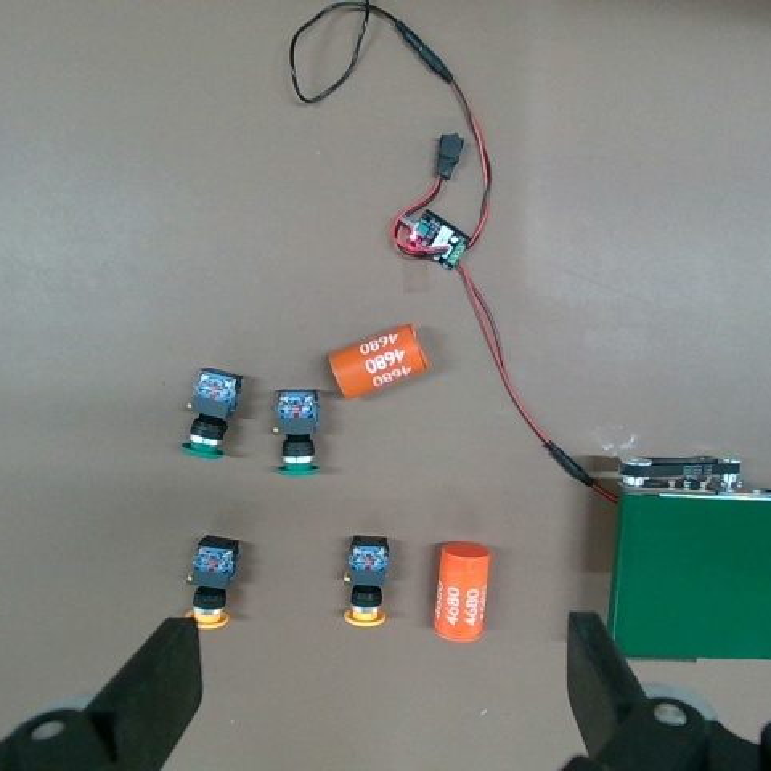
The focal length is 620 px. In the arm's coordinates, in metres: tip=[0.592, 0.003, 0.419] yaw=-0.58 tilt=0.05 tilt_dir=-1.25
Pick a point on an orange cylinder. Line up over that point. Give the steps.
Orange cylinder: pixel (387, 357)
Spot straight below the gripper: (400, 405)
Offset right in the picture ~ -0.009 m
Offset up in the picture ~ 0.048 m
Picture right, in the arm's axes = (cos(yaw), sin(yaw)) = (cos(-0.58), sin(-0.58)) = (0.836, -0.548)
Picture up, in the arm's axes = (-sin(yaw), cos(yaw)) = (0.548, 0.836)
Move = offset right * picture right + offset up * picture up = -0.009 * (0.836, -0.548) + 0.048 * (0.548, 0.836) = (0.019, 0.045) m
New position = tip + move = (0.592, 0.003) + (0.019, 0.045) = (0.611, 0.048) m
Distance to move = sqrt(0.019**2 + 0.045**2) = 0.049 m
Lined up to begin with (within 0.02 m)? 0.049 >= 0.02, so no
